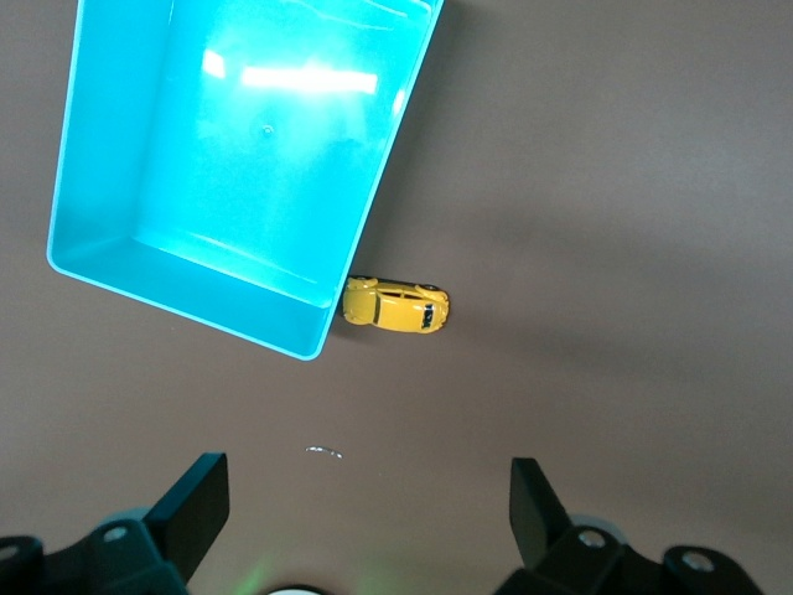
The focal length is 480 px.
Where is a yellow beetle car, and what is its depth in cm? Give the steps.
Location: (400, 306)
Endpoints: (392, 330), (398, 281)
Span in pixels = √((398 − 392)² + (330 − 281)²) = 49 px
Physical span ≈ 5.0 cm
Distance from the camera = focal length × physical span / span in pixels = 480 × 5.0 / 49 = 49.0 cm
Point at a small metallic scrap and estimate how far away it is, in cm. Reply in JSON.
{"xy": [310, 449], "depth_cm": 56.3}
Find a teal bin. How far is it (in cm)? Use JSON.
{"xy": [229, 124], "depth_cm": 45.2}
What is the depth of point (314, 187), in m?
0.467
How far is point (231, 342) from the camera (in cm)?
52.4
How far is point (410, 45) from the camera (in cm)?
42.3
